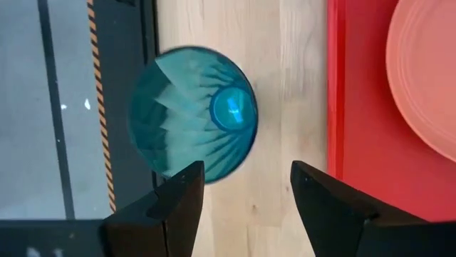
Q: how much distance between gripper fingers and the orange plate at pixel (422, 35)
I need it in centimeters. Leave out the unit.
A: 25.6
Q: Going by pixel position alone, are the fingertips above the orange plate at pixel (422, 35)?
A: no
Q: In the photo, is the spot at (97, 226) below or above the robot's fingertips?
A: below
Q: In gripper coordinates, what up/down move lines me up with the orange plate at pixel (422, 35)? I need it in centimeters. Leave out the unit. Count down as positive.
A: -6.8
